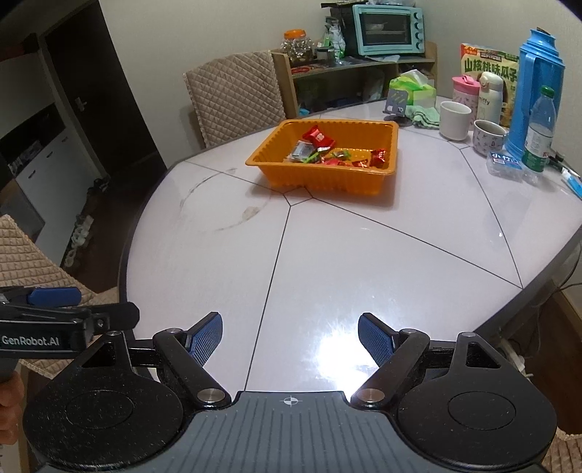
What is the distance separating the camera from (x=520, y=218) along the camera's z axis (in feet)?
1.20

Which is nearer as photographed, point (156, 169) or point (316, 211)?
point (316, 211)

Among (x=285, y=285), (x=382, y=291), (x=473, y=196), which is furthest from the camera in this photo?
(x=473, y=196)

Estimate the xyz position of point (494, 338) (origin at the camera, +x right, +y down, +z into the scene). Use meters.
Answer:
(0.261, 0.112, 0.264)

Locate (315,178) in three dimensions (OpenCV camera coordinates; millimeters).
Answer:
(45, -135, 483)

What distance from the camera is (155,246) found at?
0.49m

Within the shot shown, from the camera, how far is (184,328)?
1.181 feet

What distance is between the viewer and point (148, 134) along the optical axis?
2.49 m

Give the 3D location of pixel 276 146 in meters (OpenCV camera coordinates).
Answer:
(-0.032, -0.230, 0.565)

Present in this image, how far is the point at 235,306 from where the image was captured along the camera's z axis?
0.37m

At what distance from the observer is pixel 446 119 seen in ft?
1.74

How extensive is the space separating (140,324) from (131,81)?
138.2 centimetres

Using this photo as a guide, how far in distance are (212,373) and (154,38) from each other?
153.8 cm

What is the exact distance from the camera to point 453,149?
0.54 meters

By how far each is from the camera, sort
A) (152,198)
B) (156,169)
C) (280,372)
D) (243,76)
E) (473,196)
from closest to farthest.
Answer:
1. (280,372)
2. (473,196)
3. (152,198)
4. (243,76)
5. (156,169)

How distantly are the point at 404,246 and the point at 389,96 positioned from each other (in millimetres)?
486

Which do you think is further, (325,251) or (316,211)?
(316,211)

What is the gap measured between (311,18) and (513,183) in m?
1.39

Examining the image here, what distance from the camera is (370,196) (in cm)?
47.0

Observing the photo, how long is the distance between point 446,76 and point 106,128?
3159 millimetres

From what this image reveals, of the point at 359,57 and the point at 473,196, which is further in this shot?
the point at 359,57

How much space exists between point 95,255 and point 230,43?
1.78m

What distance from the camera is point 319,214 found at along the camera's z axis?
1.511 ft
